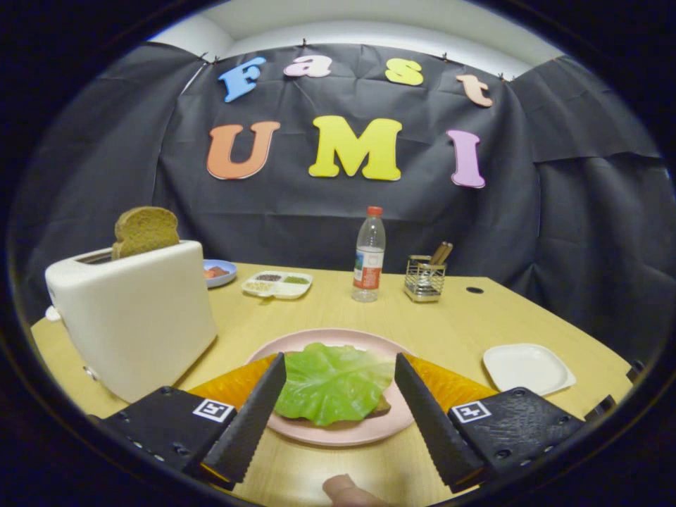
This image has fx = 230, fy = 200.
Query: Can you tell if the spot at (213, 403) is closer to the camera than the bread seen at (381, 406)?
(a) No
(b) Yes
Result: (b) Yes
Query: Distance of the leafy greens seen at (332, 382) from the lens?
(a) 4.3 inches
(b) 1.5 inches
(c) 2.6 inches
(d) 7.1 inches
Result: (d) 7.1 inches
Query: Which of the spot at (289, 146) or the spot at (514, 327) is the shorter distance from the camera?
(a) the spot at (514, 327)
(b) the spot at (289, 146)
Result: (a) the spot at (514, 327)
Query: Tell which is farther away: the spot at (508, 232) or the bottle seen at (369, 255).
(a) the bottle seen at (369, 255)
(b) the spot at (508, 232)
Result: (b) the spot at (508, 232)
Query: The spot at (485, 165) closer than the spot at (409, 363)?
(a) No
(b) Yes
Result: (a) No
